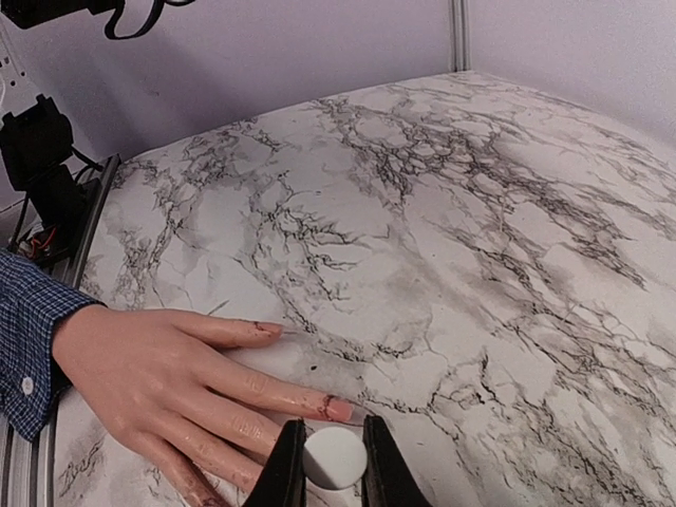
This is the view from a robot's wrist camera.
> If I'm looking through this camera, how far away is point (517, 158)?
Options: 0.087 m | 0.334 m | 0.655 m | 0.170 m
0.334 m
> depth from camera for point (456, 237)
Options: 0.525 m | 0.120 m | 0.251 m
0.251 m
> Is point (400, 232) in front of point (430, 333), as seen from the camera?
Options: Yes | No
No
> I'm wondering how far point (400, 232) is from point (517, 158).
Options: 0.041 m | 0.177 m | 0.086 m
0.177 m
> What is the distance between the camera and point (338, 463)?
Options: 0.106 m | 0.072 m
0.072 m
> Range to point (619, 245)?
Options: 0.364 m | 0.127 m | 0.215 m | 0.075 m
0.215 m
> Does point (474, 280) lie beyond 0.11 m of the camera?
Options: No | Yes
Yes
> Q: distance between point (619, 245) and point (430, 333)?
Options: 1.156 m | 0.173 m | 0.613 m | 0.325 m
0.173 m
